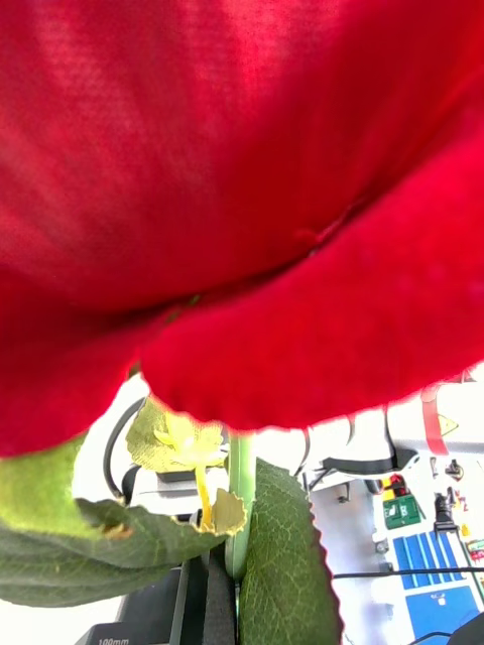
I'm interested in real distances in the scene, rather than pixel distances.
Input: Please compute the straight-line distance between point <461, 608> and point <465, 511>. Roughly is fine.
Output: 93 centimetres
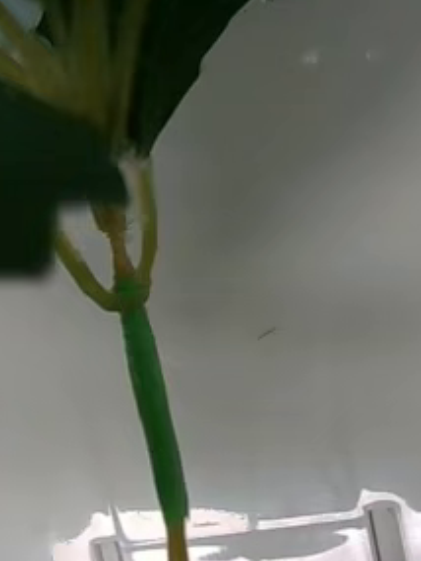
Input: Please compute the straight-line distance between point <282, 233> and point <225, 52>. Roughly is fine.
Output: 4 centimetres
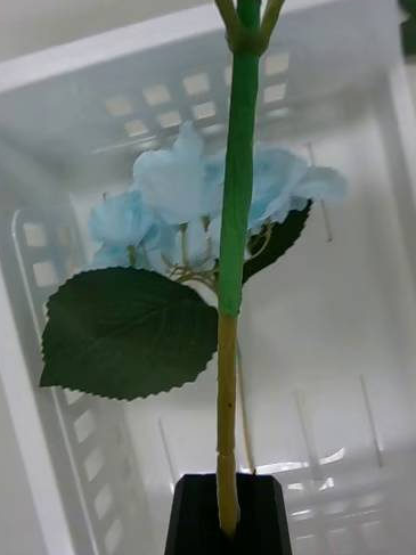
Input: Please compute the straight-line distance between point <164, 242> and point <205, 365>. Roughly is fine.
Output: 8 centimetres
